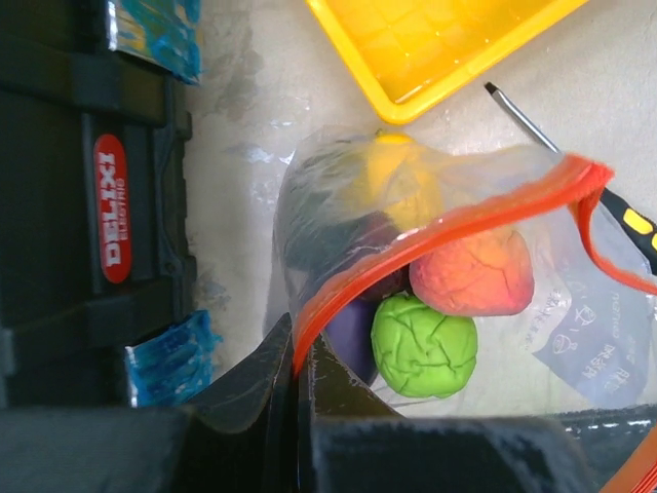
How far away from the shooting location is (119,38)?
8.61 inches

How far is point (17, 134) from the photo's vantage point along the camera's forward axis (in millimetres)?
182

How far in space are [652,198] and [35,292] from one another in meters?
0.418

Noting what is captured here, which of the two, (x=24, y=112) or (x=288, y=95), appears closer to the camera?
(x=24, y=112)

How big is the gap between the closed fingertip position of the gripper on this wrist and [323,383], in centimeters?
6.3

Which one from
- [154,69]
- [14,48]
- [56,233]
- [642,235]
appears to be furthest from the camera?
[642,235]

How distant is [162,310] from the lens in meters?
0.261

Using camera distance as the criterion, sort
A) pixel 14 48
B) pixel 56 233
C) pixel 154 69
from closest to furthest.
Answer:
pixel 14 48 < pixel 56 233 < pixel 154 69

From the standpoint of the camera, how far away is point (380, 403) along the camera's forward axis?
7.7 centimetres

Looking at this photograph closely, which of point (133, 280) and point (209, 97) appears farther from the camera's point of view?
point (209, 97)

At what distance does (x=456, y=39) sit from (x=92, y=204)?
284mm

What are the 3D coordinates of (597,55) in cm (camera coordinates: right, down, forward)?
(20.6, -14.5, 33.7)

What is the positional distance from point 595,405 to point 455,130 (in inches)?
10.22

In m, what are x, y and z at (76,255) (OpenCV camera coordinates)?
(-0.124, 0.004, 0.215)

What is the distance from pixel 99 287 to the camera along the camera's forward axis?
228mm

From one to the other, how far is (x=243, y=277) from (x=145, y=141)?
15.8 cm

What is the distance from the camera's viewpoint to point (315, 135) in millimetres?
356

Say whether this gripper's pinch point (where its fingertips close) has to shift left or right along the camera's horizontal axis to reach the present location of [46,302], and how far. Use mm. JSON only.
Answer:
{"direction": "left", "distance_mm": 119}

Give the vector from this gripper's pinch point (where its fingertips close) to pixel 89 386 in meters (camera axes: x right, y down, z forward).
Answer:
(-0.113, 0.046, 0.074)

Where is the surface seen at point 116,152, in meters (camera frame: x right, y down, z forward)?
(-0.114, -0.051, 0.236)

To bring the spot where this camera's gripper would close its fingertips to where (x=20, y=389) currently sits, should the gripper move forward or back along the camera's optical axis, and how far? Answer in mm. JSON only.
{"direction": "forward", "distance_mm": 38}

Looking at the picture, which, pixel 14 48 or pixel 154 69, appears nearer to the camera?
pixel 14 48

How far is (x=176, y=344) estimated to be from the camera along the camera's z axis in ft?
0.887

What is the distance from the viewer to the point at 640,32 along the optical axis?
0.333 metres

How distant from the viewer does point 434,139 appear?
35.3 centimetres

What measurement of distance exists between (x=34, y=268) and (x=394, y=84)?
27.5cm

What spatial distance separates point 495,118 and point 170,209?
0.830 feet
